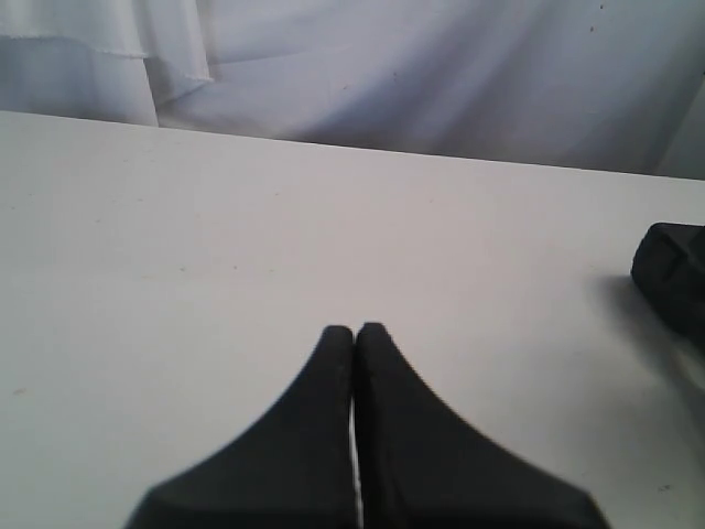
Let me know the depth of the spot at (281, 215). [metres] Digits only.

0.534

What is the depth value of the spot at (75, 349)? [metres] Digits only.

0.367

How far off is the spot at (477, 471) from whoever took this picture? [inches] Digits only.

2.5

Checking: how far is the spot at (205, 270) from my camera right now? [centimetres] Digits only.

45.0

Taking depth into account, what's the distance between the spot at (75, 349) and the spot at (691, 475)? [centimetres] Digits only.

39.0

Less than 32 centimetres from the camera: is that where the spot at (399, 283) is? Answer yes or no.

no

